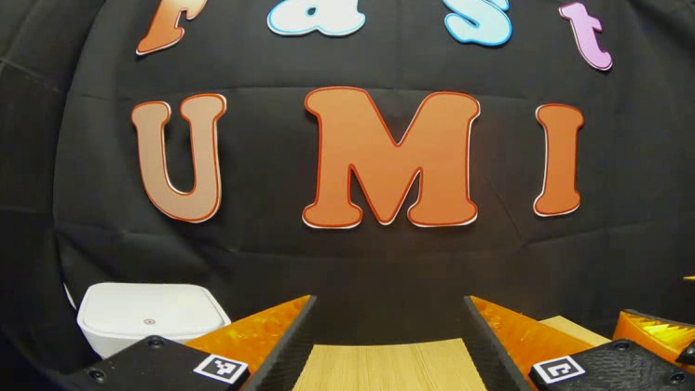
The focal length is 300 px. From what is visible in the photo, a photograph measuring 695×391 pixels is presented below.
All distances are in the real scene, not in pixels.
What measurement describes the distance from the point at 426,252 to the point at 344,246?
11.9cm

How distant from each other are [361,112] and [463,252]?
10.91 inches

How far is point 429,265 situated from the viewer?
42.2 centimetres

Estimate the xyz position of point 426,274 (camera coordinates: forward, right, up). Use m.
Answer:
(0.424, 0.114, -0.137)

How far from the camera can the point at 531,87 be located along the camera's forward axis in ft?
1.242

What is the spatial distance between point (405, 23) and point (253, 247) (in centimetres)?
44.1

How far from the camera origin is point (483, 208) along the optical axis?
0.408 meters

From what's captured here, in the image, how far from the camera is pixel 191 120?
394 millimetres

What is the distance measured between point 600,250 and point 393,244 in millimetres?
427

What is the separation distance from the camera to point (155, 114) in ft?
1.290

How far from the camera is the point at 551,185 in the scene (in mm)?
402

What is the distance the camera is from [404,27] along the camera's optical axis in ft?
1.217

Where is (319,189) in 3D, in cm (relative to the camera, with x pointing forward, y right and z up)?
(40.0, -3.8, 0.9)

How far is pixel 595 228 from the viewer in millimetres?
416

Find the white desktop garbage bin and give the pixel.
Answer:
(149, 310)
